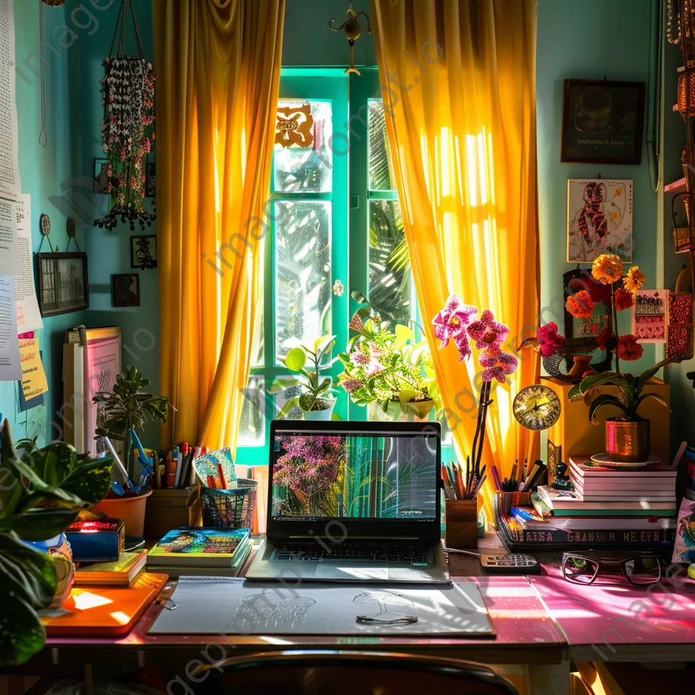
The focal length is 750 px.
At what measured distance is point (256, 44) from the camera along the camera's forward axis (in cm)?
218

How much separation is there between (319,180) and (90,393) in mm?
949

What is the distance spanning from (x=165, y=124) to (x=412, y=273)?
0.85 metres

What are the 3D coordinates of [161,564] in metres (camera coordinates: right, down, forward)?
(-0.43, 0.50, 1.74)

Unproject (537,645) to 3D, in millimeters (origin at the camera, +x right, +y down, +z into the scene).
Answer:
(354, 554, 1393)

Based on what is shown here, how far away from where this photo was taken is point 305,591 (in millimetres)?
1613

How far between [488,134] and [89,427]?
4.62ft

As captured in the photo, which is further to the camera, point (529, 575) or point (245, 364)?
point (245, 364)

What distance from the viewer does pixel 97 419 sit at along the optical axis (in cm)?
211

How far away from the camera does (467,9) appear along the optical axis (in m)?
2.16

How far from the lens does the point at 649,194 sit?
2.27 m

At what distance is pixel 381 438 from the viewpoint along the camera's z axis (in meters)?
1.89

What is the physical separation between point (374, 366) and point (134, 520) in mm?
779

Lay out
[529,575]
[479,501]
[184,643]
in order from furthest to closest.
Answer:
1. [479,501]
2. [529,575]
3. [184,643]

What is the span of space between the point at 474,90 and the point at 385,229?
0.49 meters

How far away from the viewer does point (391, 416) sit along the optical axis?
7.16 ft

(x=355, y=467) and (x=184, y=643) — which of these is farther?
(x=355, y=467)

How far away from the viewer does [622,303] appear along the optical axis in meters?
1.88

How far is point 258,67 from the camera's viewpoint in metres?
2.19

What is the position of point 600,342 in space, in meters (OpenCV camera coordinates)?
(0.65, -0.01, 1.93)

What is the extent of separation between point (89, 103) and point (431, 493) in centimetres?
154

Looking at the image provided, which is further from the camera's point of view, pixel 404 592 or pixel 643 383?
pixel 643 383

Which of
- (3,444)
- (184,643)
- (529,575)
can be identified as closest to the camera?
(3,444)
